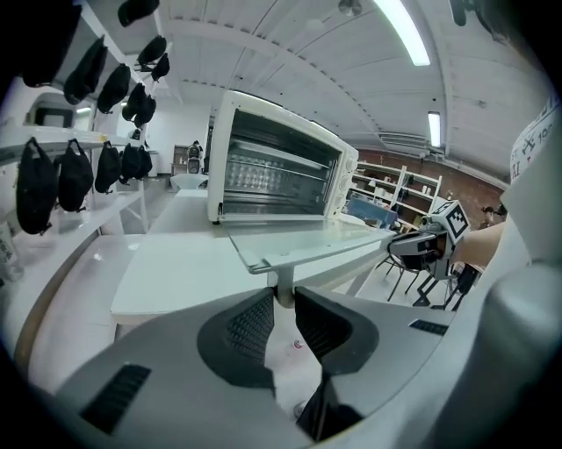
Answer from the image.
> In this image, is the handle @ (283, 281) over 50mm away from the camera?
Yes.
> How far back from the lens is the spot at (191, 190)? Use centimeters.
Roughly 53.0cm.
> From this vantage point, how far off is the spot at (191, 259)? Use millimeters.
Roughly 178mm.
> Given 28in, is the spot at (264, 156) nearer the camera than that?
Yes.
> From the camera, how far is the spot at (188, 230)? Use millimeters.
Roughly 245mm.
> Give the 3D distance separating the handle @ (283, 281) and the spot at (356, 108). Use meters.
Roughly 3.800m.
